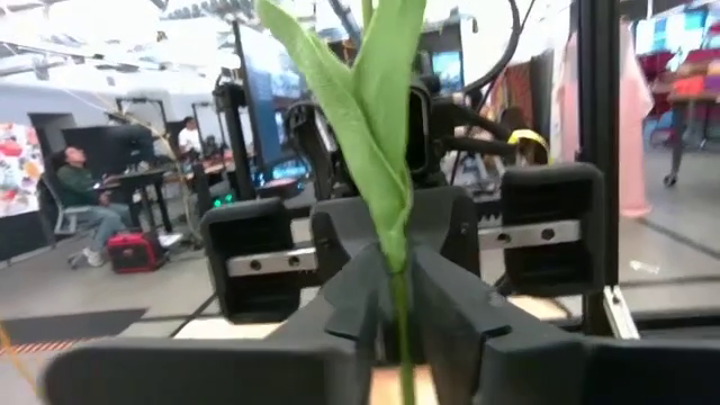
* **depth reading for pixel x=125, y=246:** 3.7 metres
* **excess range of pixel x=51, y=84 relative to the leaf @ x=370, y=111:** 4.5 metres
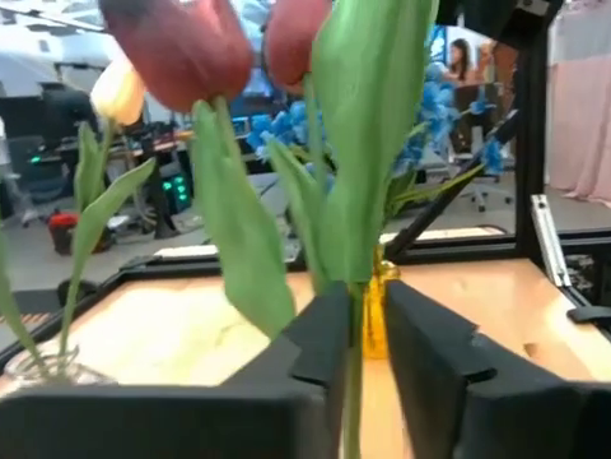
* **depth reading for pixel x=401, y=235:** 0.7 metres
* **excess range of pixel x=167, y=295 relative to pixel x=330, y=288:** 0.6 metres
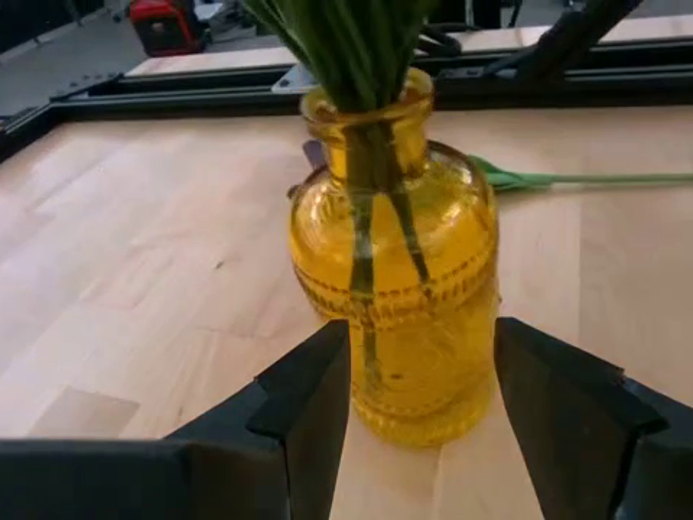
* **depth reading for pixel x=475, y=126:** 0.3 metres
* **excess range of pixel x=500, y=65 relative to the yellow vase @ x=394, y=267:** 0.2 metres
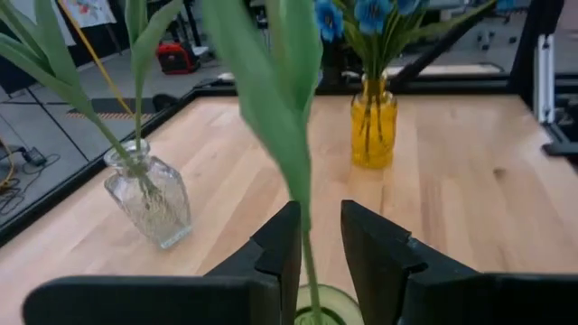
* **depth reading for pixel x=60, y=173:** 2.3 metres
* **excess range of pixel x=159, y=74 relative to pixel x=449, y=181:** 3.8 metres
